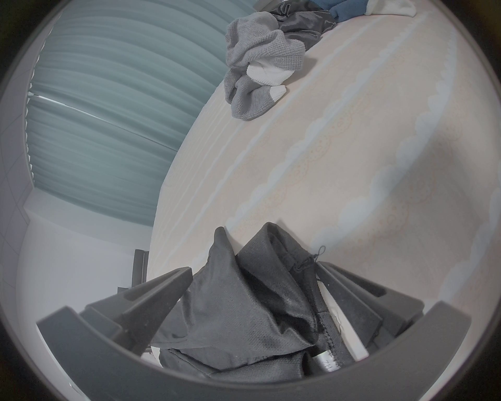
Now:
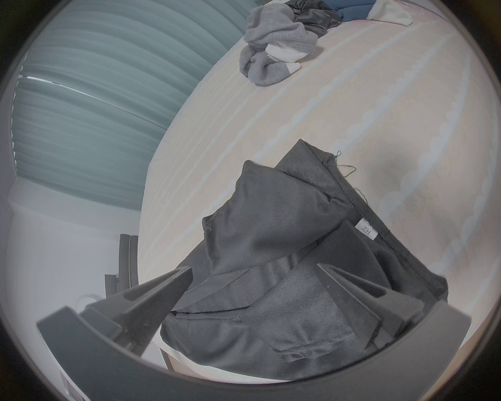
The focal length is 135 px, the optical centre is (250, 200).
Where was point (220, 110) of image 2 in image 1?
[209, 145]
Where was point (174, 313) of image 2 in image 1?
[169, 349]
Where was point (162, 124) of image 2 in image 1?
[171, 146]
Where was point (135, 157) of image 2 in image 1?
[147, 177]
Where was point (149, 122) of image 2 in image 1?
[159, 144]
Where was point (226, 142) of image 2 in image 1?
[207, 192]
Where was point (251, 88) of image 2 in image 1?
[236, 121]
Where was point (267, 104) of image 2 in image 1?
[246, 148]
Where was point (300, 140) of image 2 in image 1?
[266, 225]
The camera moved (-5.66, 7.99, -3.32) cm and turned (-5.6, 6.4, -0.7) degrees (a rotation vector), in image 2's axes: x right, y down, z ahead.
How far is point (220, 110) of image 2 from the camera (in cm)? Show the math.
Same point in image 1: (209, 145)
Lens distortion: too large to triangulate
Depth by eye ~ 34.0 cm
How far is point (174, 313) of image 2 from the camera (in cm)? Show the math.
Same point in image 1: (169, 349)
Lens distortion: too large to triangulate
Depth by eye ~ 26.9 cm
